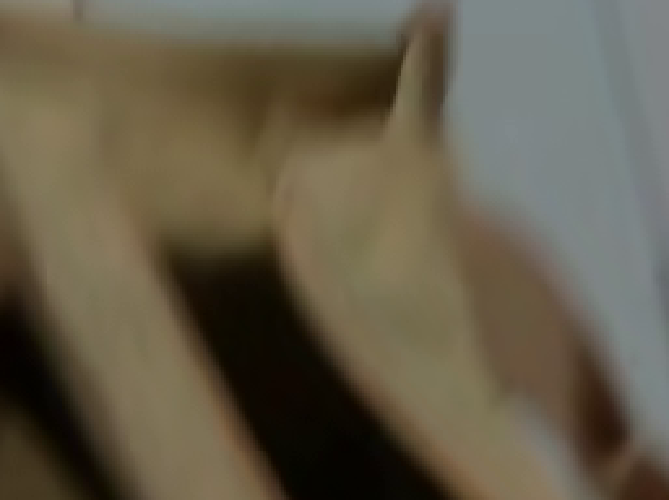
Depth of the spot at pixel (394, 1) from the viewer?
70.8 cm
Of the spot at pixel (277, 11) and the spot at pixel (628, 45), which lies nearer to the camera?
The spot at pixel (628, 45)
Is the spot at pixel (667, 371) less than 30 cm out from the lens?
No
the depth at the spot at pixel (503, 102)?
66.8 cm
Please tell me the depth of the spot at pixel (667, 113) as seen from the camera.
60.8 cm
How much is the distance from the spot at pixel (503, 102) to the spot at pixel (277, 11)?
15.5 cm
